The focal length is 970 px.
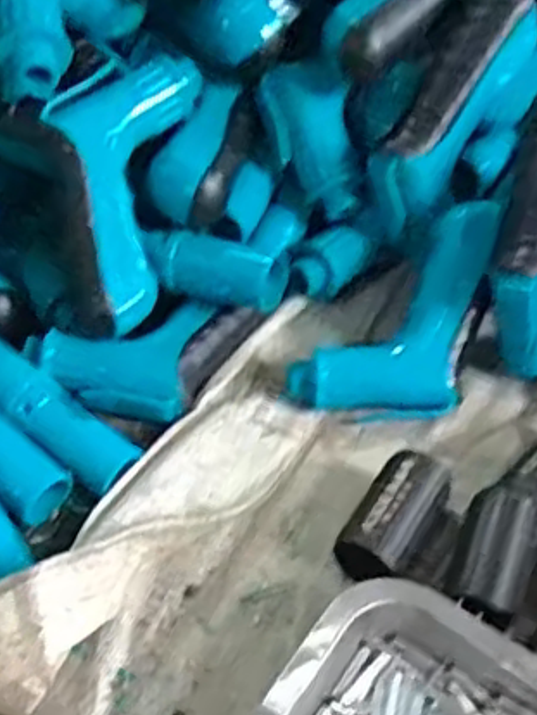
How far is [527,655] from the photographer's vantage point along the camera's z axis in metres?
0.398

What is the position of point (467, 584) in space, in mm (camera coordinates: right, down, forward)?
(85, 97, 412)

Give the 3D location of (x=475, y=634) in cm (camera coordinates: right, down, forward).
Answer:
(8.7, 11.6, 39.9)

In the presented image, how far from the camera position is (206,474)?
1.543ft

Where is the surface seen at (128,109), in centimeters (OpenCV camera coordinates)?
(-7.0, -12.1, 49.9)

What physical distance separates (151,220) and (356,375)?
13.3 cm

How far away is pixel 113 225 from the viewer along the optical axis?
48.2 cm

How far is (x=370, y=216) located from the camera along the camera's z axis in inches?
21.76

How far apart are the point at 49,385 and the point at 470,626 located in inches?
9.06

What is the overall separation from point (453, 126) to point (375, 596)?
0.825ft

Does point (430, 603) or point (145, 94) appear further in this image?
point (145, 94)

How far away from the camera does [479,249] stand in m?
0.505

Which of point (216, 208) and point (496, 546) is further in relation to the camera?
point (216, 208)

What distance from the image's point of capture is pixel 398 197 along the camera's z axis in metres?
0.524

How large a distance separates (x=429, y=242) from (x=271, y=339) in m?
0.098

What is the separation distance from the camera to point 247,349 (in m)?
0.530

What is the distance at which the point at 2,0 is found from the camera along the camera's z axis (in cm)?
46.3

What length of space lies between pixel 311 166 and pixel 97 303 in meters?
0.138

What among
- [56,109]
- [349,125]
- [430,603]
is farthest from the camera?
[349,125]

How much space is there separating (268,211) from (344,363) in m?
0.106

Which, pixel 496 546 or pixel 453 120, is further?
pixel 453 120

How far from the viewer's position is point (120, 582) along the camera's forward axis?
1.325 ft

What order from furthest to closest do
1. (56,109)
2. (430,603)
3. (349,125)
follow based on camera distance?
(349,125)
(56,109)
(430,603)
